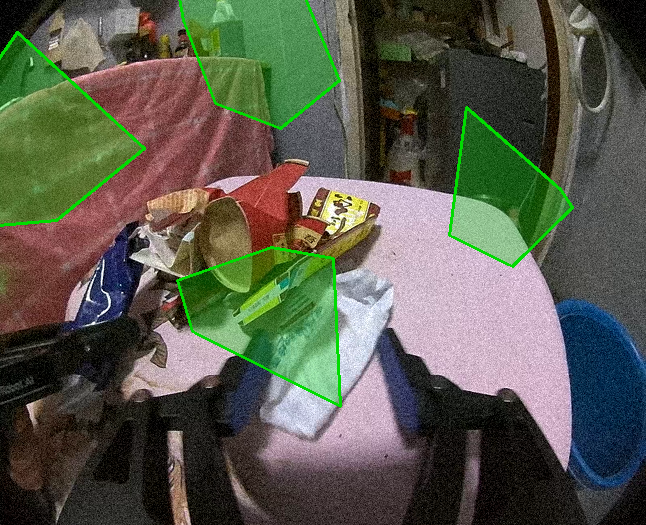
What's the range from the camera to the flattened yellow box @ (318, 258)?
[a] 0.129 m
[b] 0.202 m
a
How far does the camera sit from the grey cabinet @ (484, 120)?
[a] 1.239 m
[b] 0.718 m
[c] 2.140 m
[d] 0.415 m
b
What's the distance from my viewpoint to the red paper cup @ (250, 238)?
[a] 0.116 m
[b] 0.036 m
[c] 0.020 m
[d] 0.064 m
a
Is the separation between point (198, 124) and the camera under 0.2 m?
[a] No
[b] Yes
a
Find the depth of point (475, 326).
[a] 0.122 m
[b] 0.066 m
a
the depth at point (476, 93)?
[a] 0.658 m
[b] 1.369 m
a
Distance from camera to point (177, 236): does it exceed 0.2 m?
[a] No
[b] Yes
a
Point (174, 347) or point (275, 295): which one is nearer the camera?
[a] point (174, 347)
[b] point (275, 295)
b
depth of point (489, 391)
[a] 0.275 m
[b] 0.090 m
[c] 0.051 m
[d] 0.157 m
b
